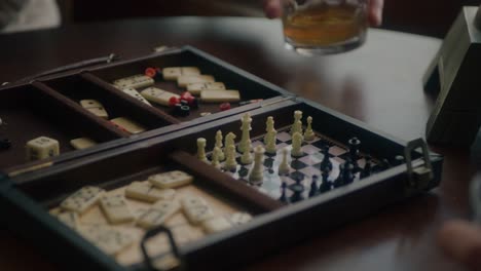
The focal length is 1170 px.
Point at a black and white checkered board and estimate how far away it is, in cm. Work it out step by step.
Position in the image: (297, 164)
Opposite edges: (223, 170), (377, 160)
Size in pixels = √((377 - 223)² + (170 - 160)²) = 154 px
True size ≈ 12.9 cm
Distance from the camera = focal length × true size / size in pixels = 1170 × 12.9 / 154 = 98.0 cm
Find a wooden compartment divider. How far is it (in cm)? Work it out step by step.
Position in the image: (227, 183)
Opposite edges: (172, 153), (276, 208)
Size in pixels = √((276 - 172)² + (208 - 153)²) = 118 px
True size ≈ 9.2 cm
Distance from the camera = focal length × true size / size in pixels = 1170 × 9.2 / 118 = 91.2 cm
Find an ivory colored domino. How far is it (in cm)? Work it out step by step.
Position in the image: (107, 238)
Opposite edges: (79, 230), (132, 243)
Size in pixels = √((132 - 79)² + (243 - 230)²) = 55 px
True size ≈ 3.9 cm
Distance from the camera = focal length × true size / size in pixels = 1170 × 3.9 / 55 = 83.0 cm
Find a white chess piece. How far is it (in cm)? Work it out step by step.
Position in the image: (246, 133)
Opposite edges: (243, 152), (247, 113)
Size in pixels = √((247 - 243)² + (152 - 113)²) = 39 px
True size ≈ 3.3 cm
Distance from the camera = focal length × true size / size in pixels = 1170 × 3.3 / 39 = 99.0 cm
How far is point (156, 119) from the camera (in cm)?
102.3
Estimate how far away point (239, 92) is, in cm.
112.6
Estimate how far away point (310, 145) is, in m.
1.013
